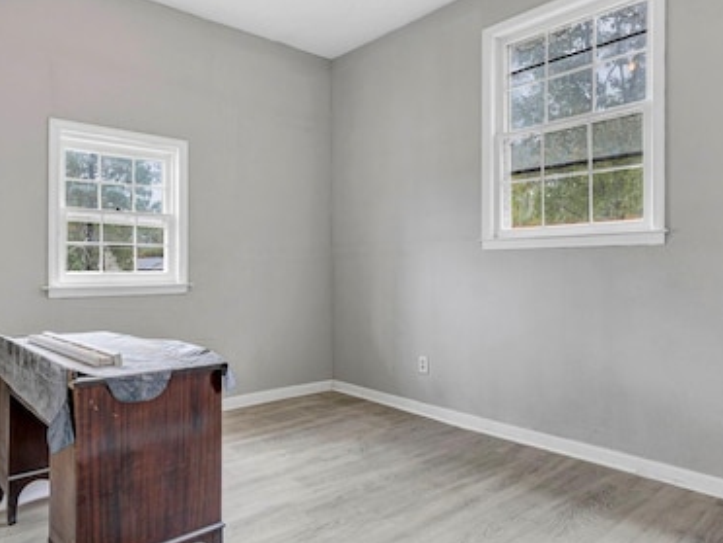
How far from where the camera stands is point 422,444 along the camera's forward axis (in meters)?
3.34

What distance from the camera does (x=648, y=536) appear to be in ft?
7.61

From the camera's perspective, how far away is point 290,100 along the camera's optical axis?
446cm

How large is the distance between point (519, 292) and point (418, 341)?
89 cm

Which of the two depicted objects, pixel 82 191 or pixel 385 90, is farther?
pixel 385 90

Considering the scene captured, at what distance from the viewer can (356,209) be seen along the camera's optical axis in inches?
180

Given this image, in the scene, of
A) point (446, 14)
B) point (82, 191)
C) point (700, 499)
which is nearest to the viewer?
point (700, 499)

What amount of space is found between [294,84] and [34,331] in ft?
9.31

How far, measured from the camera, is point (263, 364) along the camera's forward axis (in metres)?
4.21

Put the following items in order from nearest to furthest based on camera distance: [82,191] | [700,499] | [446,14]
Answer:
[700,499] → [82,191] → [446,14]

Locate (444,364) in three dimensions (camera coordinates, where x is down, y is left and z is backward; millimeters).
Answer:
(675, -558, -3912)

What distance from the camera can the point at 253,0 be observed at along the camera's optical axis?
12.1 ft

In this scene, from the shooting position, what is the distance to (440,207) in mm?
3941

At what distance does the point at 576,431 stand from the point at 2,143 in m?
3.73

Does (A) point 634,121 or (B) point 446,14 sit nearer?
(A) point 634,121

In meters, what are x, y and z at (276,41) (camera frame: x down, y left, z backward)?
(-1.88, 0.72, -4.35)

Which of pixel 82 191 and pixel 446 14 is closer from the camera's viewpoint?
pixel 82 191

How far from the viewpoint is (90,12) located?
3253mm

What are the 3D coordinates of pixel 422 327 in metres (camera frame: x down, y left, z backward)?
(0.43, -0.42, -4.05)

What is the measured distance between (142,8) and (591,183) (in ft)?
10.2

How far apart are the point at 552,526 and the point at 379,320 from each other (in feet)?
7.29

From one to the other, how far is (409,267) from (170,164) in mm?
1937

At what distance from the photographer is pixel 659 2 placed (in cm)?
299
